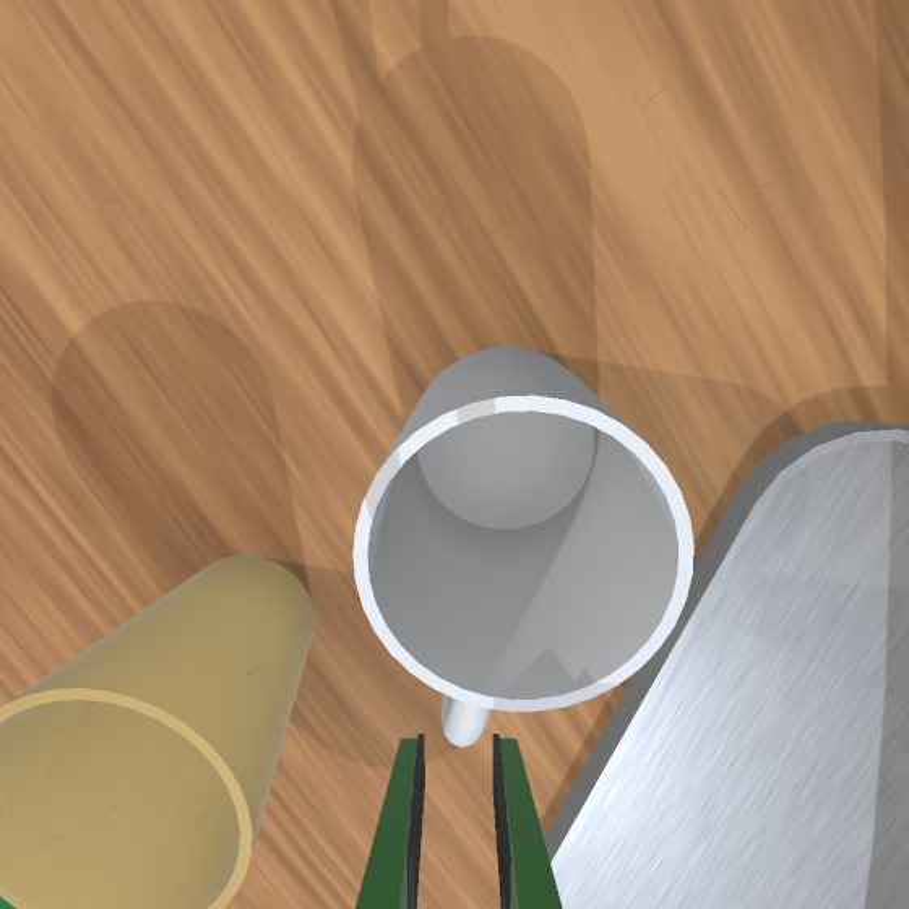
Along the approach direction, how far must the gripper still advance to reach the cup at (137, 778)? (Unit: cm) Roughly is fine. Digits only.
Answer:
8
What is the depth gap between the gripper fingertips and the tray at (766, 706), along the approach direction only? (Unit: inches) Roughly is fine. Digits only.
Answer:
5
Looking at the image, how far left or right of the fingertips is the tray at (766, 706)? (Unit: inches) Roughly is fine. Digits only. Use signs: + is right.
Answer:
5
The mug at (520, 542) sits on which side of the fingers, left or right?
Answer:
right
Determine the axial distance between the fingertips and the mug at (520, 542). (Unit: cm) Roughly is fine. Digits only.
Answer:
11
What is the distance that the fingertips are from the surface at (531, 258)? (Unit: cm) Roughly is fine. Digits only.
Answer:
16
